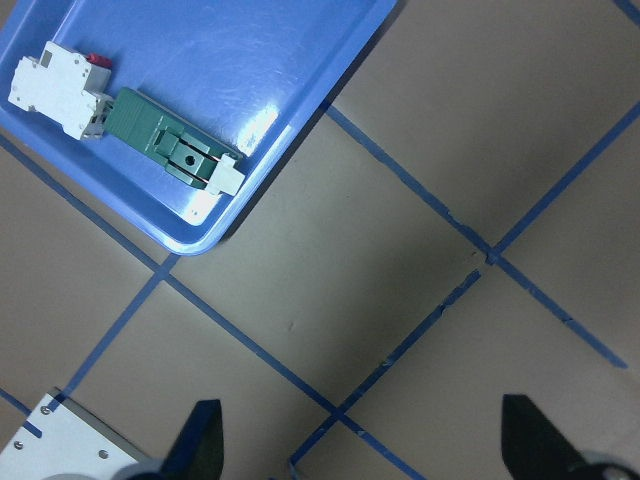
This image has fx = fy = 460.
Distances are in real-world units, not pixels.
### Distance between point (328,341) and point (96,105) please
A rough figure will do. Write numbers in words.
thirty-two centimetres

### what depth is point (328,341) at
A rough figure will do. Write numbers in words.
forty-nine centimetres

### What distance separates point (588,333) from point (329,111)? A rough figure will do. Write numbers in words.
thirty-four centimetres

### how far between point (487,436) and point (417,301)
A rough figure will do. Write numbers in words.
seventeen centimetres

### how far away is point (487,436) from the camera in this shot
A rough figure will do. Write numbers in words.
fifty centimetres

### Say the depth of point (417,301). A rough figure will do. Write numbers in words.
forty-seven centimetres

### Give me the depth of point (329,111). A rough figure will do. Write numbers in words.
forty-four centimetres

